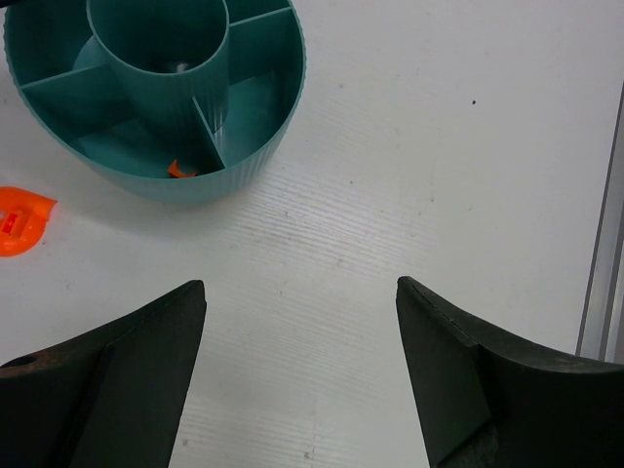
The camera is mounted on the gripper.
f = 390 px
[request] Would a person carrying the central cup over to the orange round lego at (24, 210) have to move it toward the right or the left side of the photo?
[reply] left
[request] Assuming the bowl at (143, 85) stays put, should the orange round lego at (24, 210) be carried down or up in the picture to reach it?
[reply] up
[request] If the robot picked up the bowl at (143, 85), would it need to carry it left or right to reach the orange round lego at (24, 210)?
[reply] left
